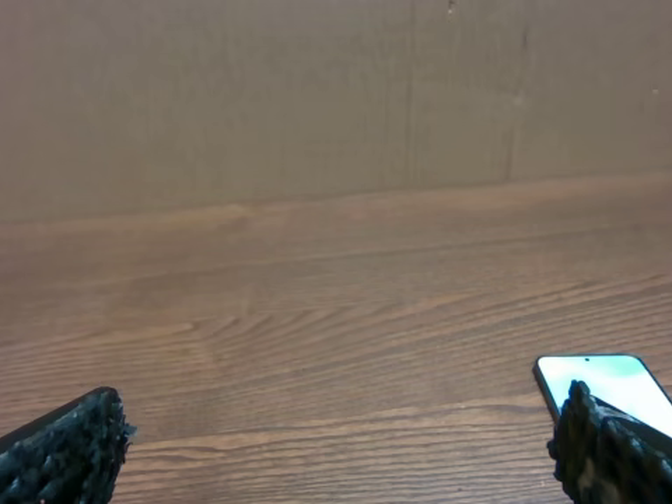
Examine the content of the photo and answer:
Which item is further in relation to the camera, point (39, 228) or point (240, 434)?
point (39, 228)

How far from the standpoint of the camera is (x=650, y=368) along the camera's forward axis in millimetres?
321

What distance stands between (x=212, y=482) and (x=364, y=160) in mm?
441

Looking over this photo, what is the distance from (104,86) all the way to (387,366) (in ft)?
1.519

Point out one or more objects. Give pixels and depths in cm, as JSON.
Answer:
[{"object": "brown wall", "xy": [321, 98], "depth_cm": 56.6}]

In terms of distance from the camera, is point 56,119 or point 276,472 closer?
point 276,472

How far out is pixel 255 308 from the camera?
0.412m

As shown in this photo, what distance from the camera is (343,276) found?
17.63 inches

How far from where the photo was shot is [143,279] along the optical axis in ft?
1.530

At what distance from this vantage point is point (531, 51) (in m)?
0.561

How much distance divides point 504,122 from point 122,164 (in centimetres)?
50.0

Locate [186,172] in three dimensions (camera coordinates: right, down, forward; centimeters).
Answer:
(-19.3, -10.2, 59.4)

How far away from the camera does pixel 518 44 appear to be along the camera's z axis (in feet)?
1.826

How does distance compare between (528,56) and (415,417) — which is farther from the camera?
(528,56)

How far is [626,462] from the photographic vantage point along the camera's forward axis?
7.4 cm

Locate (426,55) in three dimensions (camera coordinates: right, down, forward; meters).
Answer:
(0.111, -0.241, 0.554)

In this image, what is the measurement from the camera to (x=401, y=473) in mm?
263

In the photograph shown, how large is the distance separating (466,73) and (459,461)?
46.9 centimetres
